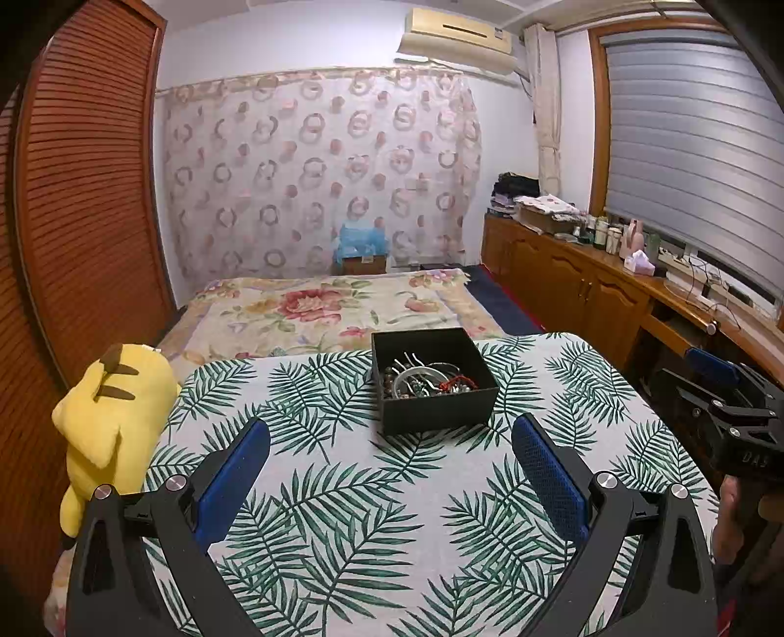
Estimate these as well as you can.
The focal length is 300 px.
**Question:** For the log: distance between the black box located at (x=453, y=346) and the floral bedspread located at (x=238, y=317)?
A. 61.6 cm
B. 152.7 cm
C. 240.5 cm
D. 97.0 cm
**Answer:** D

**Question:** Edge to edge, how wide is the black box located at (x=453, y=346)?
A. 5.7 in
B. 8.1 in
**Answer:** A

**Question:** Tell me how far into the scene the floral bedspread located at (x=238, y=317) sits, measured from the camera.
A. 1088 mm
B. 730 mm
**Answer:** A

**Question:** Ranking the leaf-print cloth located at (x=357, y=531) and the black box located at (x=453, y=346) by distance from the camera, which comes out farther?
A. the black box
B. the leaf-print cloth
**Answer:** A

